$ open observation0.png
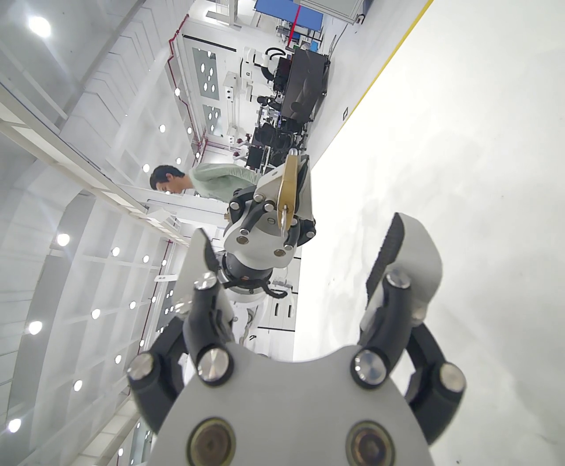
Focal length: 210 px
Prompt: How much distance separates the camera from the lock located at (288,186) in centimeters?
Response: 14.6 cm.

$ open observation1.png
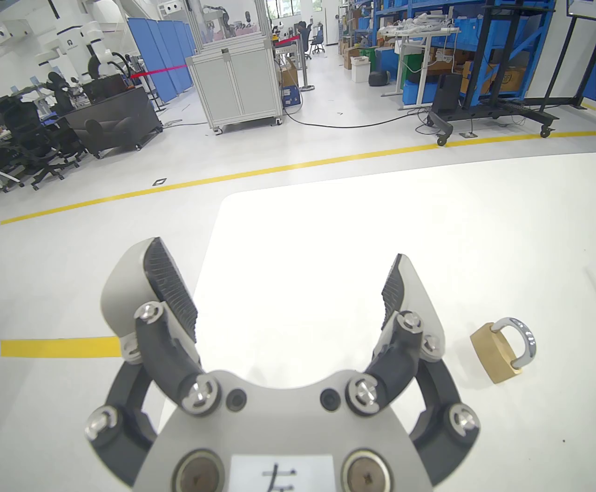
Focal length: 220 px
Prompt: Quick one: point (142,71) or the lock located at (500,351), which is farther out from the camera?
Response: Point (142,71).

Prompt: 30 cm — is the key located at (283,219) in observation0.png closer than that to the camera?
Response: Yes.

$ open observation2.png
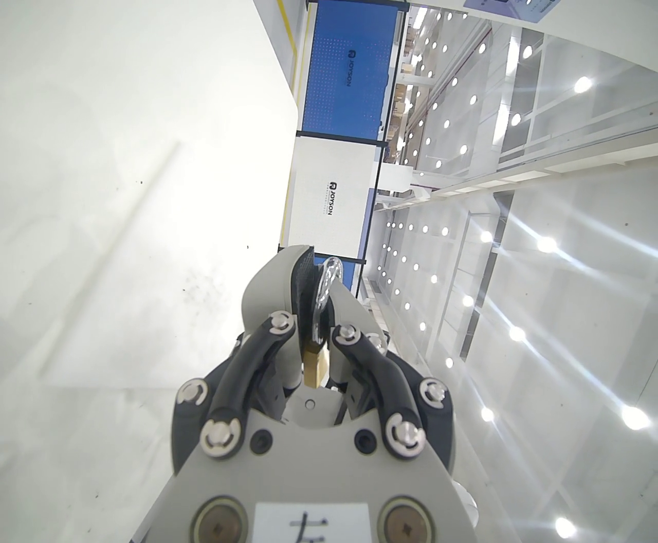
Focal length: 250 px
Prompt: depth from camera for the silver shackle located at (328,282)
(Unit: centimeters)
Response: 12.1 cm.

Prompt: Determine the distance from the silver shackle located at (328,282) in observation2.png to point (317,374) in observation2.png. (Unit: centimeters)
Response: 4.5 cm.

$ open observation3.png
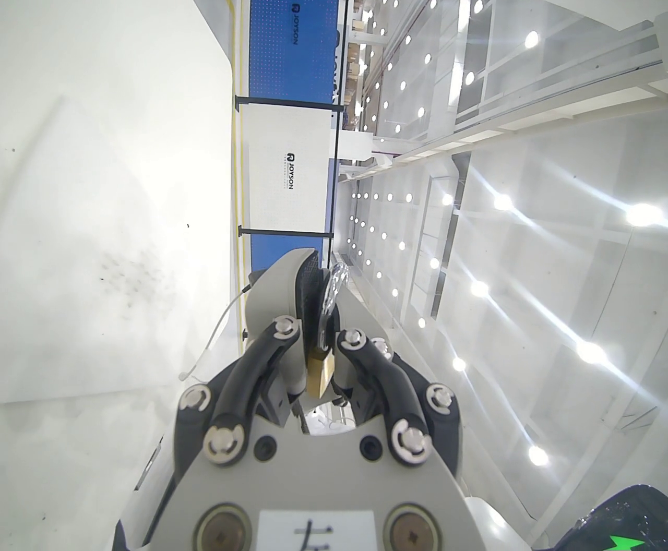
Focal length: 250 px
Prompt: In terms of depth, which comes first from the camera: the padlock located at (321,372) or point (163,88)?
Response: The padlock located at (321,372).

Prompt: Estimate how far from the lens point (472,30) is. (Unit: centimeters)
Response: 336.3 cm.

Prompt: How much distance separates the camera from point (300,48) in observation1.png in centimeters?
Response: 351.5 cm.

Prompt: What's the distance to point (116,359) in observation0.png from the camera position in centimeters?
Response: 438.3 cm.

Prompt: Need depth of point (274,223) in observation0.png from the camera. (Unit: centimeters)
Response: 19.5 cm.

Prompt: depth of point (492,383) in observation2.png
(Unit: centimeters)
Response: 359.6 cm.

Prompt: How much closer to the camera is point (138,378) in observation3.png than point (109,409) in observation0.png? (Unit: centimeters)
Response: 375.7 cm.

